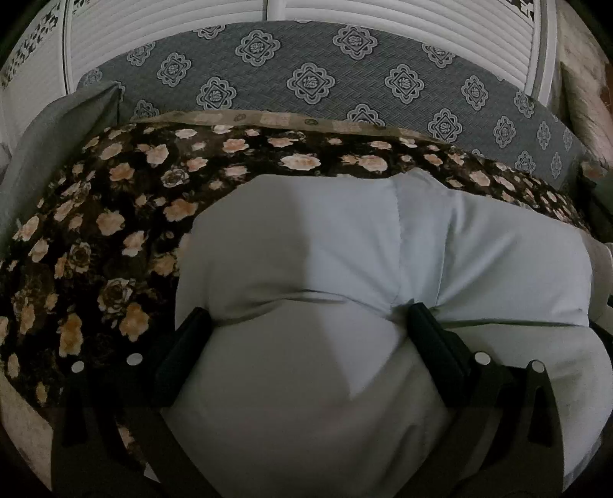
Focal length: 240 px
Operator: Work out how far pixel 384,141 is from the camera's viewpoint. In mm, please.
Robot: 349 mm, roughly.
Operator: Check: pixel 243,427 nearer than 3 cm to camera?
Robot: No.
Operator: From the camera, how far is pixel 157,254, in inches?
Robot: Approximately 7.3 in.
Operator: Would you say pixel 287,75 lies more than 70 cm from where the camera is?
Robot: No.
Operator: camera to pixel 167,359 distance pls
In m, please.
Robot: Approximately 0.067 m.
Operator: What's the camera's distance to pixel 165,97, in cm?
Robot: I'd estimate 36.3 cm.
